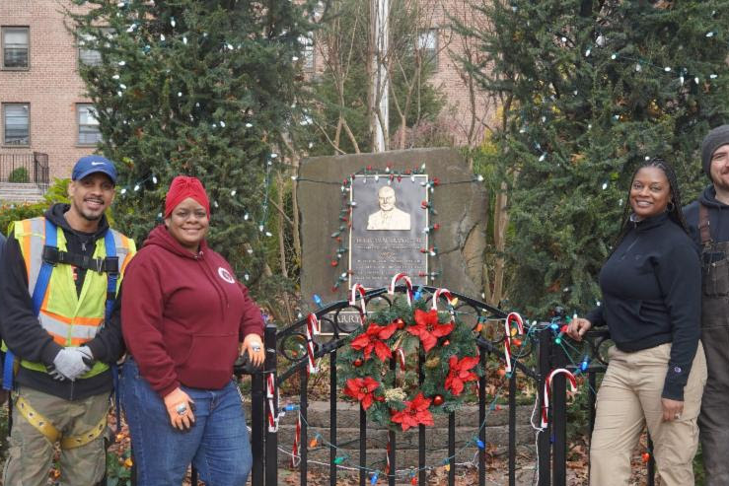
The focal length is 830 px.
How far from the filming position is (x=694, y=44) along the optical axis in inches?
269

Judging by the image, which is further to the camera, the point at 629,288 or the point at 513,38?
the point at 513,38

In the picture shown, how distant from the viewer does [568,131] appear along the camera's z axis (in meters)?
7.01

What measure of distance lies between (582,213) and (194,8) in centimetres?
378

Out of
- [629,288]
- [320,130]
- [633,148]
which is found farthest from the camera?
[320,130]

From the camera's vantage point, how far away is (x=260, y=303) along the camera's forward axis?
7894mm

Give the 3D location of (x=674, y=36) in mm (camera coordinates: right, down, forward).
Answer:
(2588, -1722, 6806)

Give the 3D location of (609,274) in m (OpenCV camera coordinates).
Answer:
(1.13, 0.14, 3.77)

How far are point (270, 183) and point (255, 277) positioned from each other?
0.93 meters

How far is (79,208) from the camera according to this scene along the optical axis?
3.59 m

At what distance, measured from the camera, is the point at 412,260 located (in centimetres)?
795

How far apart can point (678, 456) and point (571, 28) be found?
4.29 metres

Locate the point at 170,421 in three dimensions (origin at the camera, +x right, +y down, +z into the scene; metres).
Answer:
(-0.83, 0.77, 3.59)

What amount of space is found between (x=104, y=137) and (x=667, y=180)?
5.66m

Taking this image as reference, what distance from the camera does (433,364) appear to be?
4167 millimetres

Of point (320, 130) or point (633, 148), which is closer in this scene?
point (633, 148)

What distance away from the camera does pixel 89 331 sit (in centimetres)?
358

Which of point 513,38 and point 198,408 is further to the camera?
point 513,38

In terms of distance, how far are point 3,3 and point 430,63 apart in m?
23.2

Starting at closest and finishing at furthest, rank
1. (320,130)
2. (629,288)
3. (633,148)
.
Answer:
1. (629,288)
2. (633,148)
3. (320,130)

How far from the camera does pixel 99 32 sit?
748cm

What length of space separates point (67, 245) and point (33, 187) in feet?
87.5

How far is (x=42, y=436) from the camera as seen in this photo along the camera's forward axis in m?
3.53
